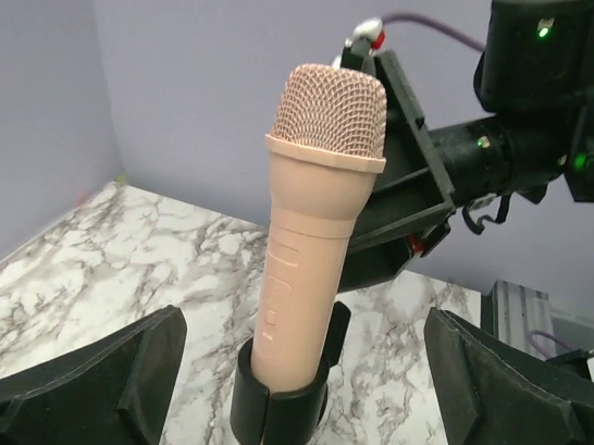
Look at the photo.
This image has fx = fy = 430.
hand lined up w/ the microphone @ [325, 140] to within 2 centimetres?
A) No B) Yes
A
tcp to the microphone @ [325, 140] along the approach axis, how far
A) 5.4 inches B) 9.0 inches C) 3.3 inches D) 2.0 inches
D
